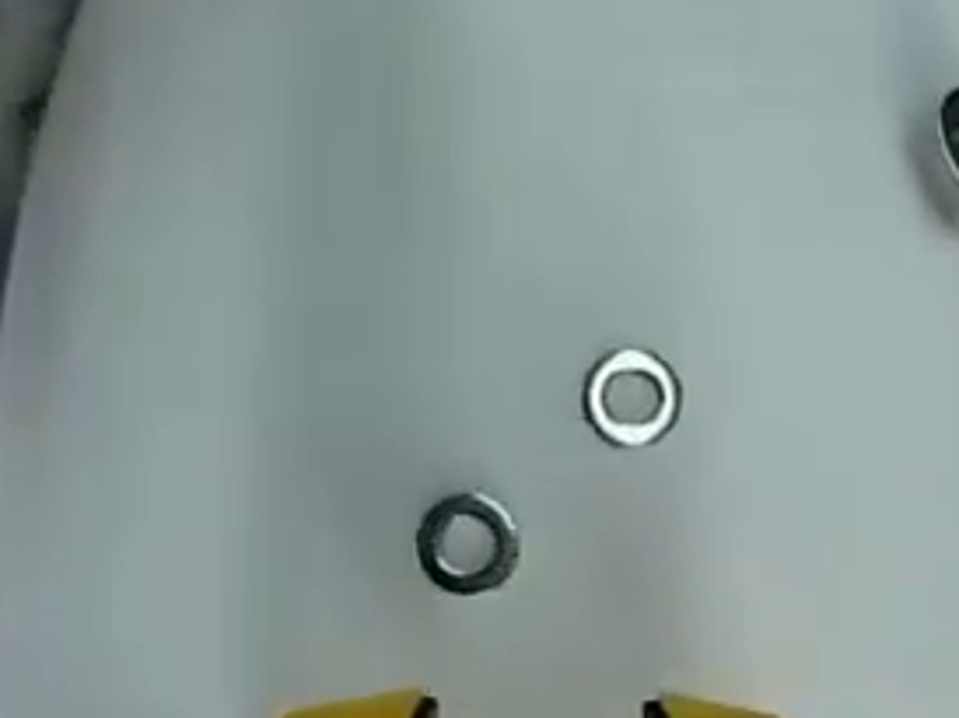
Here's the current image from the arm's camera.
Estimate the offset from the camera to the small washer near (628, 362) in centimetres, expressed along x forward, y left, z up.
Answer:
(14.3, -2.3, 0.3)
